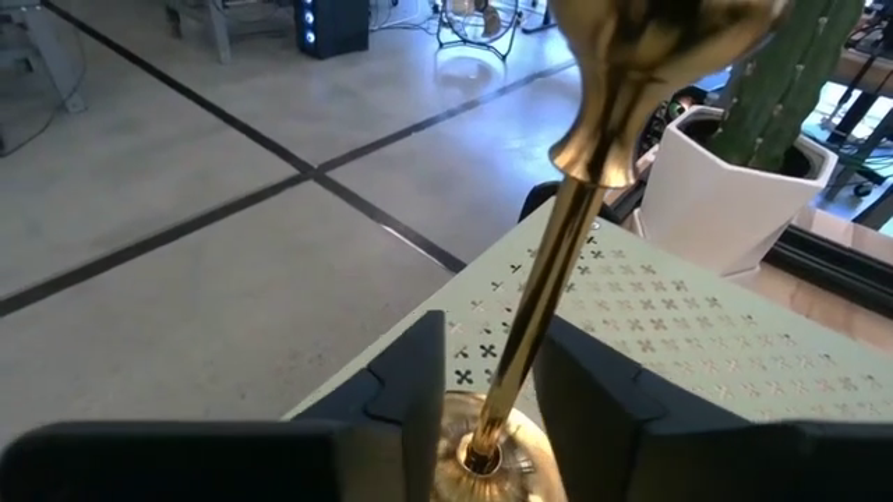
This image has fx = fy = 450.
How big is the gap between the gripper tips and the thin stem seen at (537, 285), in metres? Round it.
0.04 meters
